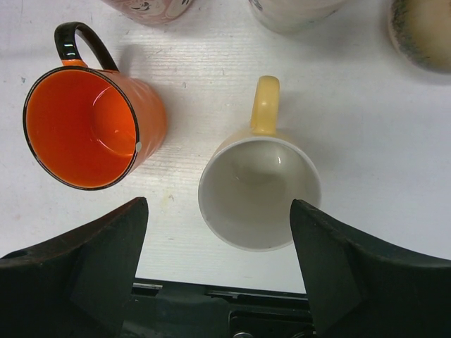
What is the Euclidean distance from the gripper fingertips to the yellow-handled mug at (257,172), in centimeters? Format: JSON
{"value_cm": 13.6}
